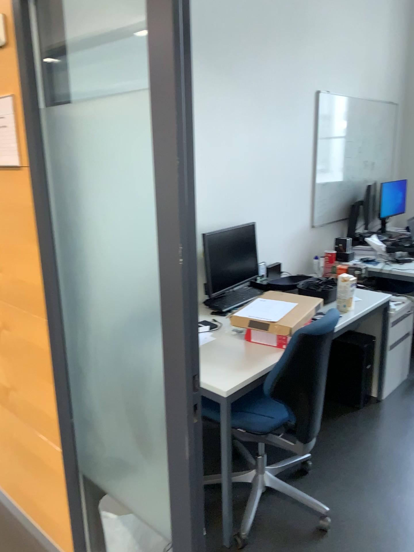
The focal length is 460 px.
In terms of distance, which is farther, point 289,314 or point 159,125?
point 289,314

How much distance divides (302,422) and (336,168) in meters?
2.49

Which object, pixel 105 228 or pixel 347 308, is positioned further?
pixel 347 308

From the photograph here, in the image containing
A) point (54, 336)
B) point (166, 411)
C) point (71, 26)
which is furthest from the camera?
point (71, 26)

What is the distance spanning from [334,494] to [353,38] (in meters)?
3.32

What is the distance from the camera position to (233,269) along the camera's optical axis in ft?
8.92

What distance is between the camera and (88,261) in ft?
4.18

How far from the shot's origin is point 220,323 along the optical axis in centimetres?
224

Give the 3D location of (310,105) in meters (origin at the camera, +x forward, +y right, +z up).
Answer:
(3.43, 0.78, 1.23)

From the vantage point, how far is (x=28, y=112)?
1.34 metres

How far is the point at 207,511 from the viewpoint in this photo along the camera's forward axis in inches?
81.0

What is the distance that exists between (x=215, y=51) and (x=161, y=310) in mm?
2008

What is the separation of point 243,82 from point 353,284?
5.13ft

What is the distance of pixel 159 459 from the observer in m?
1.22

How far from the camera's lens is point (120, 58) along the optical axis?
6.91 feet

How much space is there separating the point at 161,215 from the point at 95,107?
43cm

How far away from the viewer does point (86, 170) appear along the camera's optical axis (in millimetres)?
1243

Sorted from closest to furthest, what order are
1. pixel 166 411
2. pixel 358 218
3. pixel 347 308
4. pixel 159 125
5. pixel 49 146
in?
1. pixel 159 125
2. pixel 166 411
3. pixel 49 146
4. pixel 347 308
5. pixel 358 218

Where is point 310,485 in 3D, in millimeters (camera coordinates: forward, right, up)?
(2254, 514, -1059)

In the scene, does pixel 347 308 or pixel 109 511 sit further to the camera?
pixel 347 308

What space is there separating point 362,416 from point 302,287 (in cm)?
91

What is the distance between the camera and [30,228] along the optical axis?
1.62 meters

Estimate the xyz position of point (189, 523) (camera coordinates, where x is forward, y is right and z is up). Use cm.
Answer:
(129, -5, -72)
